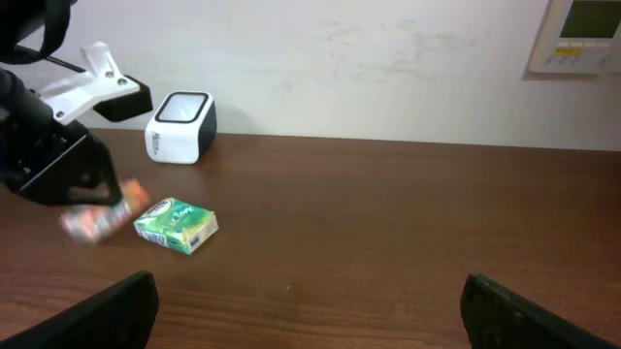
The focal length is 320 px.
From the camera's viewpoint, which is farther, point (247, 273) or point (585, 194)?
point (585, 194)

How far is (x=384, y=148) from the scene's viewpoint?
23.33 inches

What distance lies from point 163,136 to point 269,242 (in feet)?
0.90

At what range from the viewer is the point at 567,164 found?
556 mm

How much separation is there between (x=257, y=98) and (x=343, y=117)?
17.1cm

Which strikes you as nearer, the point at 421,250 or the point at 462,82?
the point at 421,250

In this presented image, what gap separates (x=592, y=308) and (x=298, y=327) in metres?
0.27

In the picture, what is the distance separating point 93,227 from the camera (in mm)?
337

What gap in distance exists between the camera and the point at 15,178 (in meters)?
0.23

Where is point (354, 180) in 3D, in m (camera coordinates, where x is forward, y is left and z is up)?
(0.488, -0.073, -0.012)

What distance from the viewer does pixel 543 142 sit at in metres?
0.62

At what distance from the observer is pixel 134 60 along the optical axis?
0.59 metres

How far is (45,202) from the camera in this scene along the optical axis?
248 millimetres

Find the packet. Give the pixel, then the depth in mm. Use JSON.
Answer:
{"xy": [92, 222], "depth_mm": 340}

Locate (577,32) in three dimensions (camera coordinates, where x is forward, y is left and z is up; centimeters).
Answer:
(51.1, -44.2, 23.1)

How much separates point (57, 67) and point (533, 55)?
0.88 metres

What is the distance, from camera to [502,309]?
0.248 ft

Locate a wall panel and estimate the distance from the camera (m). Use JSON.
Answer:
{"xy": [577, 35], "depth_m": 0.514}

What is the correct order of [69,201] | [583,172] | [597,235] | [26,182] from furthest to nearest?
1. [583,172]
2. [597,235]
3. [69,201]
4. [26,182]
